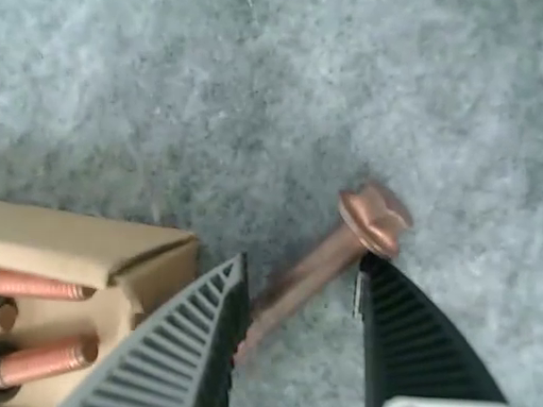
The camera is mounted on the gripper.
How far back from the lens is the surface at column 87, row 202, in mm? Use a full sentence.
Measured from the camera, the surface at column 87, row 202 is 158 mm away.
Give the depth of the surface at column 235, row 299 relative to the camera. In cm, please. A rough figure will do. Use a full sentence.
From where the picture was taken, the surface at column 235, row 299 is about 12 cm away.
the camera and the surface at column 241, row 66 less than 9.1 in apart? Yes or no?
yes
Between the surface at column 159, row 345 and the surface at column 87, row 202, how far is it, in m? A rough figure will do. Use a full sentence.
The real-world distance between the surface at column 87, row 202 and the surface at column 159, row 345 is approximately 0.08 m.
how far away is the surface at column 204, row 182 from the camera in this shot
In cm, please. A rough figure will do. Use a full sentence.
Looking through the camera, the surface at column 204, row 182 is about 15 cm away.
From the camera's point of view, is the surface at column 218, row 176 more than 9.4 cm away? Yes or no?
yes
